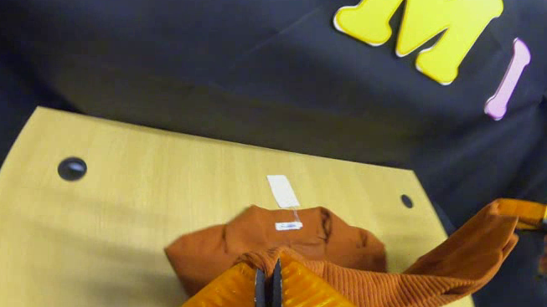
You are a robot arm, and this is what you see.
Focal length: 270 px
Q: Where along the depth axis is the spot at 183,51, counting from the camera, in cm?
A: 34.9 centimetres
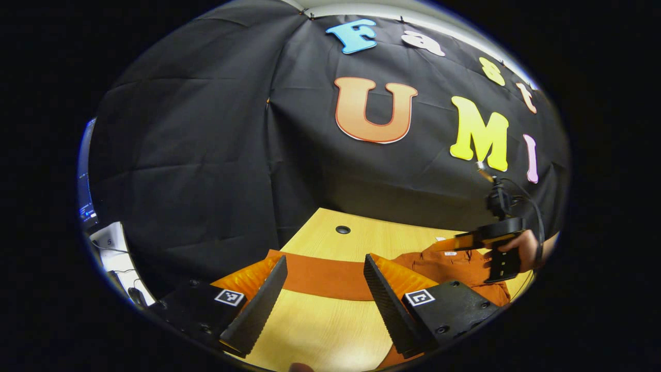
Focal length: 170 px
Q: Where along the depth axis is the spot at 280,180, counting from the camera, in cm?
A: 65.1 centimetres
